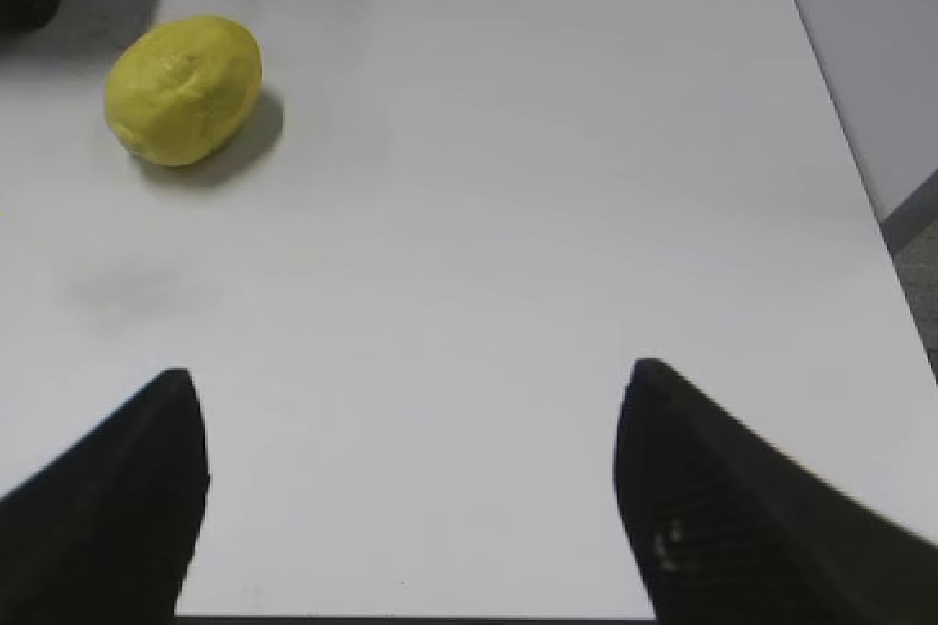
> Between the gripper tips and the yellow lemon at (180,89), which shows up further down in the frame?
In the frame, the gripper tips appear further down.
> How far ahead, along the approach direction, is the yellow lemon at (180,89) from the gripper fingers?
32.4 cm from the fingertips.
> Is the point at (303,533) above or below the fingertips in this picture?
The point at (303,533) appears below the fingertips in the picture.
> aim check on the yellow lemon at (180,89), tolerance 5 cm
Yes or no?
no
